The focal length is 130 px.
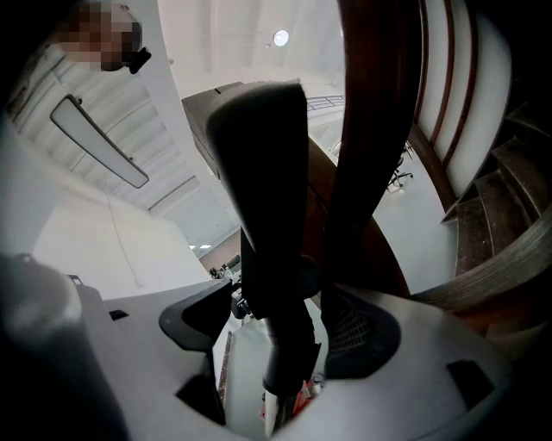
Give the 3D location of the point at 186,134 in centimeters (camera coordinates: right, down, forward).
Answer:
(-102.9, -96.4, 118.4)

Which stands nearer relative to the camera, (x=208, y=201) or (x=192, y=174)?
(x=192, y=174)

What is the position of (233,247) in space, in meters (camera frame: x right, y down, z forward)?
(-1.834, 1.313, 5.439)

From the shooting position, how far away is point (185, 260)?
2.176 metres

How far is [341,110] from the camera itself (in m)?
3.285

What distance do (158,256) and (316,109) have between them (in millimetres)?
4876

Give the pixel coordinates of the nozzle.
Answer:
[259,156]

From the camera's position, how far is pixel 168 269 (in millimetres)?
1522

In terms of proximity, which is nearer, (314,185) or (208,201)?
(314,185)

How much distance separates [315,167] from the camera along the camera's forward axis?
188 mm

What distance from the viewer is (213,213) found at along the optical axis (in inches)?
143.03

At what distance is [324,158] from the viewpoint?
0.198m

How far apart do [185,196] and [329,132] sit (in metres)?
4.310

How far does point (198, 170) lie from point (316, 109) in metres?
3.542

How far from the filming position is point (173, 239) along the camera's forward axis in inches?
88.44

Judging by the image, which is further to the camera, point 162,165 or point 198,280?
point 198,280

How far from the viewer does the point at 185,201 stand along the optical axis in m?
2.357

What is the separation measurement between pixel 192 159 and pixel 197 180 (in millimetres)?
632
